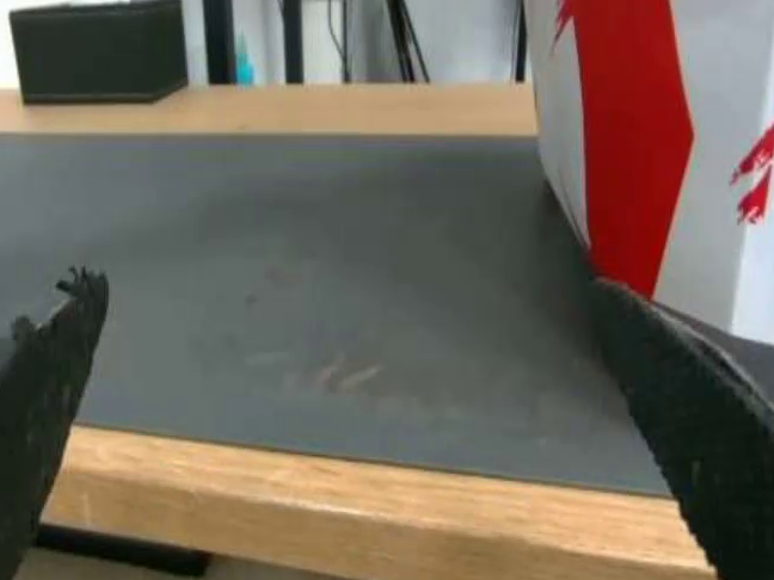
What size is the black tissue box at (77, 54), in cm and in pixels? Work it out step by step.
Physical span ≈ 22.5 cm
Endpoints: (17, 59), (184, 47)
Span in the image = √((184 - 17)² + (59 - 47)²) = 167 px
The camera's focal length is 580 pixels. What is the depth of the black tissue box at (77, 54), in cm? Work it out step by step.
Depth = focal length · physical span / span in the image = 580 · 22.5 / 167 = 78.1 cm
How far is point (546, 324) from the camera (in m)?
0.293
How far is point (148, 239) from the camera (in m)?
0.398
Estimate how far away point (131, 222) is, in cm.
42.4
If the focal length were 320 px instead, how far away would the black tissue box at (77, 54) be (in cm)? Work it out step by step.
Depth = focal length · physical span / span in the image = 320 · 22.5 / 167 = 43.1 cm
